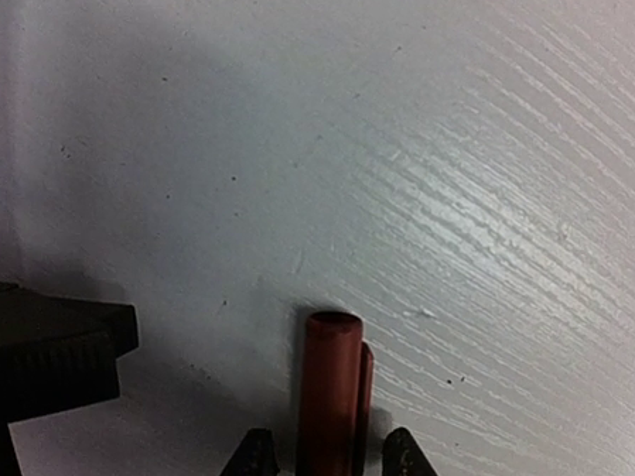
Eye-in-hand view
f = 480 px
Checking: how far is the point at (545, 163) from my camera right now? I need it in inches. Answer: 3.6 inches
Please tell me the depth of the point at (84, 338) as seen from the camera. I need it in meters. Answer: 0.069 meters
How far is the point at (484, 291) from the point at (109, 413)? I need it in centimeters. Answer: 8.6 centimeters
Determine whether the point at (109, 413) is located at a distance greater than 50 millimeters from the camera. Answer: yes
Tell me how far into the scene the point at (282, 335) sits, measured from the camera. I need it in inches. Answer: 3.7 inches
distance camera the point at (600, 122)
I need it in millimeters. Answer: 91 millimeters
